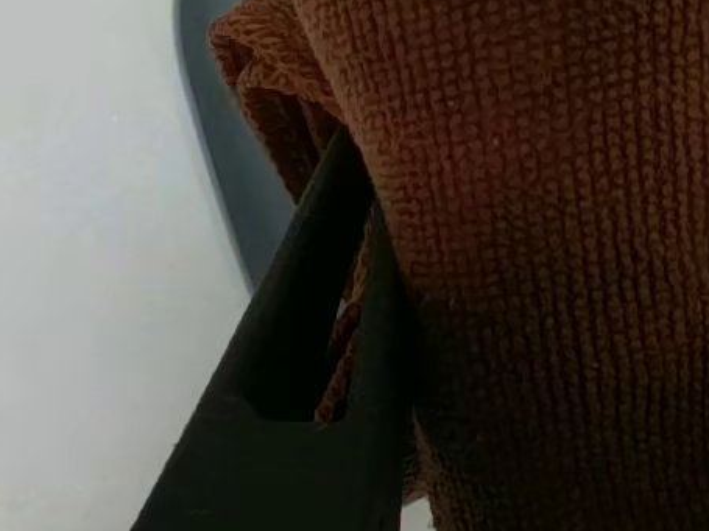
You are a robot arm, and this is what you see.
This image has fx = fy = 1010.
1. I'd like the distance from the camera to the point at (530, 39). Tell me briefly.
7.4 centimeters from the camera.
2. I'd like the distance from the camera to the point at (39, 391). Tell me briefly.
21.7 centimeters from the camera.
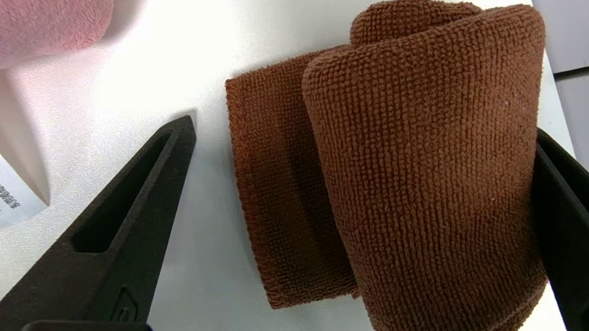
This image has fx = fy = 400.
3. I'd like the distance from the camera to the dark brown rolled terry towel near (406, 175). Tell me briefly.
8.6 centimeters from the camera.
4. I'd like the distance from the camera to the point at (15, 252). Tell me briefly.
11.8 centimeters from the camera.
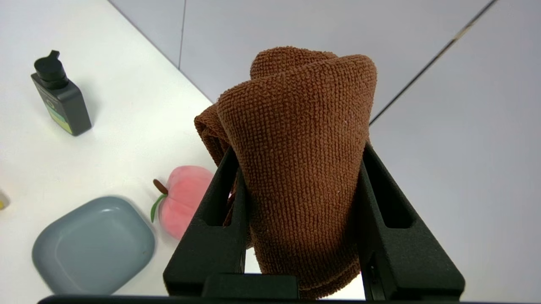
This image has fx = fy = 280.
5. I'd like the distance from the camera to the brown towel near (296, 139). Tell me briefly.
7.8 centimeters from the camera.
6. I'd like the distance from the camera to the point at (195, 139). Tell me briefly.
56.9 centimeters from the camera.
